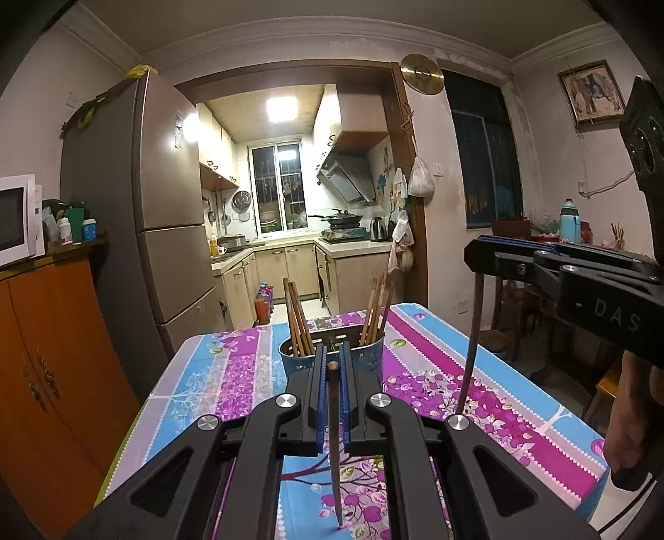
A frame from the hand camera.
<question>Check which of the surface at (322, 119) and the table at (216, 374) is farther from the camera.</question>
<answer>The surface at (322, 119).</answer>
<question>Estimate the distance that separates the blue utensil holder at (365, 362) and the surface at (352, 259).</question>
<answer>149.4 cm.</answer>
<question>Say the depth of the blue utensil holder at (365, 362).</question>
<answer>34.1 cm.</answer>
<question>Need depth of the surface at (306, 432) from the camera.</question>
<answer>7.0 cm.</answer>
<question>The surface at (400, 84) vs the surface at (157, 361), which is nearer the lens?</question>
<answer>The surface at (157, 361).</answer>
